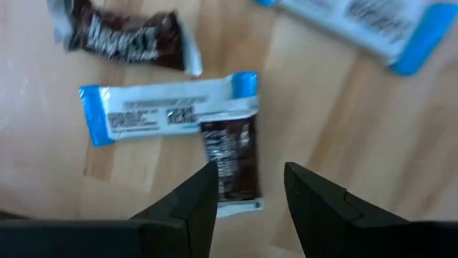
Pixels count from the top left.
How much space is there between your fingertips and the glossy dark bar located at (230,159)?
2.7 cm.

